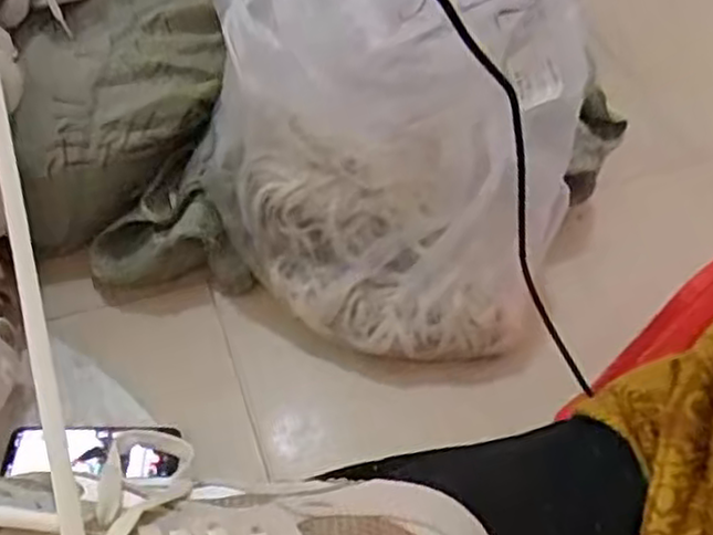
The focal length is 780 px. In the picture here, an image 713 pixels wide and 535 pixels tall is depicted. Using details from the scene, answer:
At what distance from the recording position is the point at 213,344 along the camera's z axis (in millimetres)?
812

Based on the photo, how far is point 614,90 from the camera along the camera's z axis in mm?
1102

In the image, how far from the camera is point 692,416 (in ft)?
1.104

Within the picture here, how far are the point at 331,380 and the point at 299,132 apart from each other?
25.2cm

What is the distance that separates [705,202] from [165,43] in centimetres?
70.7

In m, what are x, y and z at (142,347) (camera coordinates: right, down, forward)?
(-0.228, 0.085, 0.791)

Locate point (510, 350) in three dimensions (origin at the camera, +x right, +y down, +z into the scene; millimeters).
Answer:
(148, 87, 813)

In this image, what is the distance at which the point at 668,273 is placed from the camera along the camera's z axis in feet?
3.617

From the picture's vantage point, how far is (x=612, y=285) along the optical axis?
1.108 m

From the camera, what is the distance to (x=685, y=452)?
1.089ft

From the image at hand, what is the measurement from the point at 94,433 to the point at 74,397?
0.179ft

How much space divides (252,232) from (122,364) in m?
0.194

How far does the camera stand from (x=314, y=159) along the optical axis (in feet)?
2.593

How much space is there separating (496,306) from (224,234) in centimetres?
29.4

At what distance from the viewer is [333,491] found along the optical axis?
1.017ft

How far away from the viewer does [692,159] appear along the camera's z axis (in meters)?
1.079

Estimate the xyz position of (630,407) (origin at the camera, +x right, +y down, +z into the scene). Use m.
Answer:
(0.118, 0.064, 0.367)
